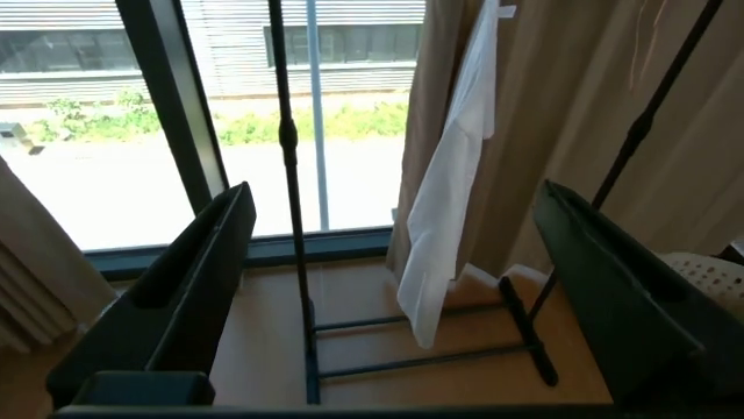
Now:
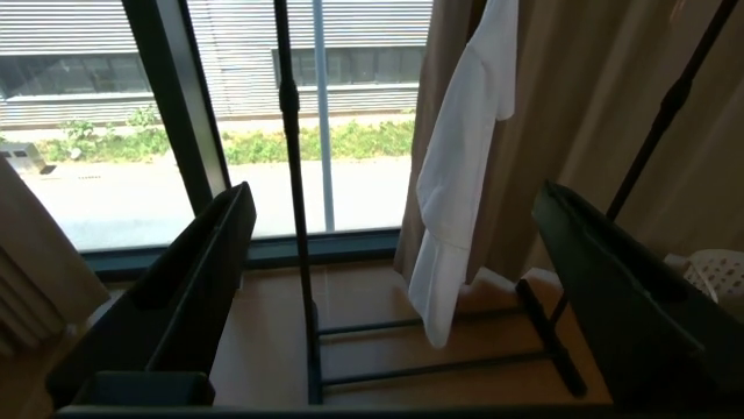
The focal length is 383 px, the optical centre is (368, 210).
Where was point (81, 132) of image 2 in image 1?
[69, 111]
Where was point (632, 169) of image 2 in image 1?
[607, 176]
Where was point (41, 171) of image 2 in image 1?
[29, 152]
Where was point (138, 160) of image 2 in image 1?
[129, 140]
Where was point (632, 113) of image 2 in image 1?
[613, 116]
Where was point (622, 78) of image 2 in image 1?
[606, 83]
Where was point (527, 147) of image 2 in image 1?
[512, 145]
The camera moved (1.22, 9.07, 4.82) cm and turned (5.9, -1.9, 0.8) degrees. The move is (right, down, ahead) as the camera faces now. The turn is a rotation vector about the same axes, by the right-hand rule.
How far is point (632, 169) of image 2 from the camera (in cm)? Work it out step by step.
Match in image 1: (607, 176)
Lens distortion: small
Corrected for the turn = (607, 176) rotated by (-5.9, 1.9, -0.8) degrees = (624, 212)
Disparity in y = 212 - 169 = 43 px
Pixels from centre = 212 - 210 = 2 px
Depth = (focal length * move down - pixels from centre * move ahead) / disparity = (383 * 9.07 - 2 * 4.82) / 43 = (3473.81 - 9.64) / 43 = 3464.17 / 43 = 80.6 cm
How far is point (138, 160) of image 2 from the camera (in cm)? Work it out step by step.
Match in image 1: (129, 140)
Lens distortion: small
Corrected for the turn = (129, 140) rotated by (-5.9, 1.9, -0.8) degrees = (149, 184)
Disparity in y = 184 - 160 = 24 px
Pixels from centre = 184 - 210 = -26 px
Depth = (focal length * move down - pixels from centre * move ahead) / disparity = (383 * 9.07 - (-26) * 4.82) / 24 = (3473.81 - (-125.32)) / 24 = 3599.13 / 24 = 150.0 cm
